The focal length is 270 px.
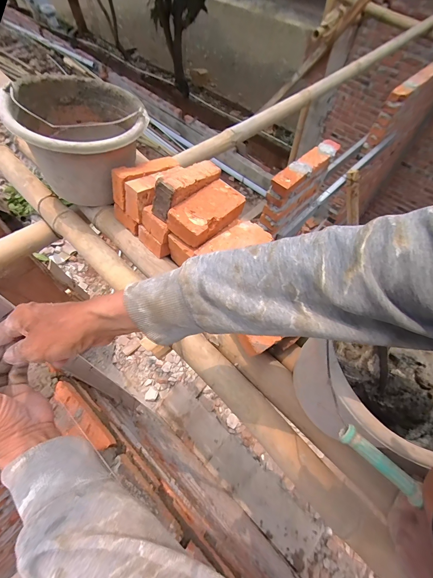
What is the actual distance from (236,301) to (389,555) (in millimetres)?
475

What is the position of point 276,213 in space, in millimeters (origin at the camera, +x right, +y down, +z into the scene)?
(262, -327, 1138)

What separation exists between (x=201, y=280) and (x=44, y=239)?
669mm

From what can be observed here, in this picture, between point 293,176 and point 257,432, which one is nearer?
point 257,432

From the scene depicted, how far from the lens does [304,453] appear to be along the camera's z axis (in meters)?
0.444

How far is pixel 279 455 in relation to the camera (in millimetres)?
441

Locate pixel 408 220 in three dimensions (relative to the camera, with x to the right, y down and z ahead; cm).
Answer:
(14.4, -5.2, 19.3)

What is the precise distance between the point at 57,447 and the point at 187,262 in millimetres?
245

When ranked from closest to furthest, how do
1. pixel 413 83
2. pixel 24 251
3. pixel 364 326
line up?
pixel 364 326 < pixel 24 251 < pixel 413 83

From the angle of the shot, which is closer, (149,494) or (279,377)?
(149,494)

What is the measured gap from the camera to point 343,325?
0.217 m

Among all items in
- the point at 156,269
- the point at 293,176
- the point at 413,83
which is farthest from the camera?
the point at 413,83

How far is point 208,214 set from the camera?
0.524 metres

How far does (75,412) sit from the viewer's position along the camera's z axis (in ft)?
1.520

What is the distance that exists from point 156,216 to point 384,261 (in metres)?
0.454

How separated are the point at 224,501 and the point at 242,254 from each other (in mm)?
2621

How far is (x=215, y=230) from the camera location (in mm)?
539

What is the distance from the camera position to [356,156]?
5.644 ft

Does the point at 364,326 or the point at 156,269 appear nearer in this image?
the point at 364,326

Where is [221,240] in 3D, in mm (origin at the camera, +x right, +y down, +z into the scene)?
(12, -98, 532)

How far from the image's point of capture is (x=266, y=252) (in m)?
0.229

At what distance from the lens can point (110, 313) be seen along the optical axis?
28.0 centimetres

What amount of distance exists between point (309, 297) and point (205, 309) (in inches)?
3.58
